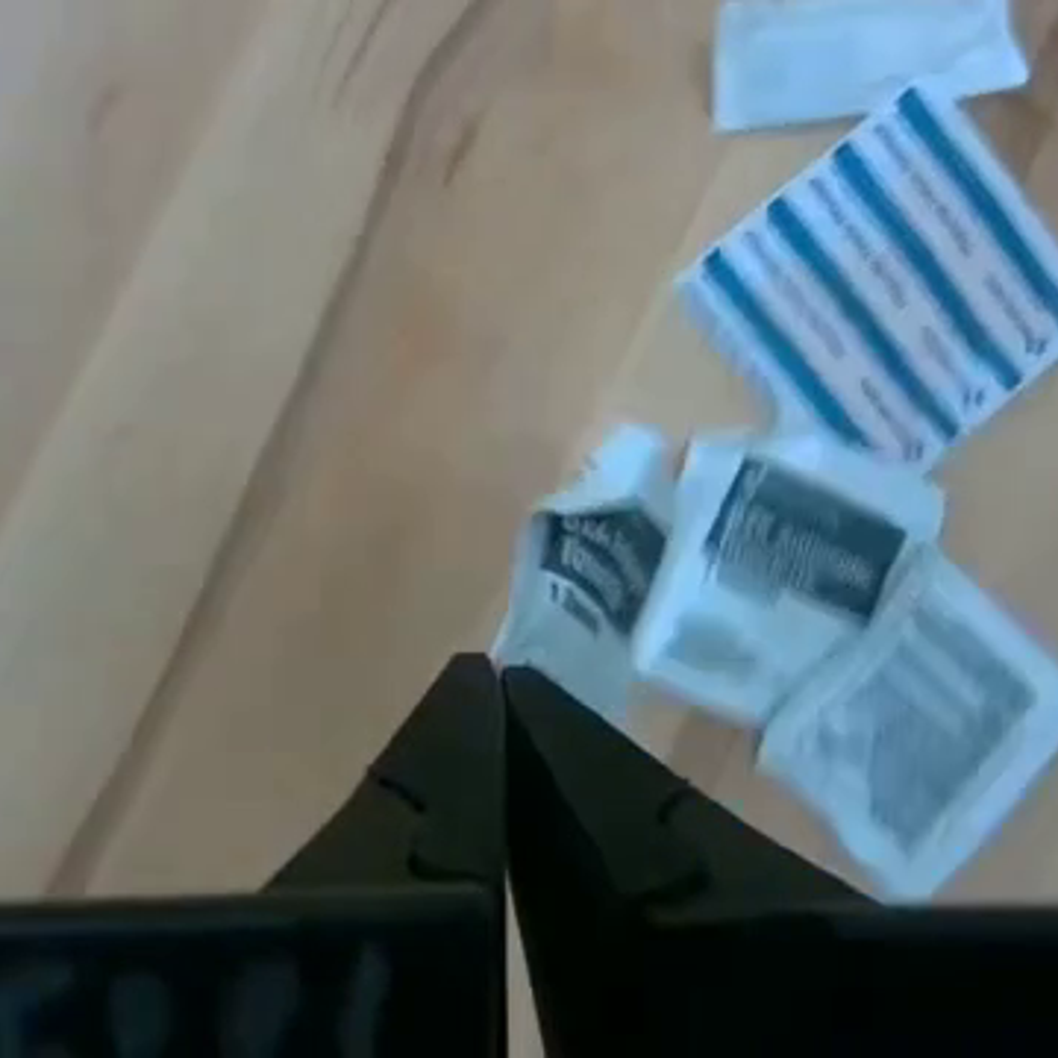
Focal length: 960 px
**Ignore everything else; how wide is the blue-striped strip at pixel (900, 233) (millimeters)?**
63 millimeters

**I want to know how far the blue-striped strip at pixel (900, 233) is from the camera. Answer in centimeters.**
18.1 centimeters

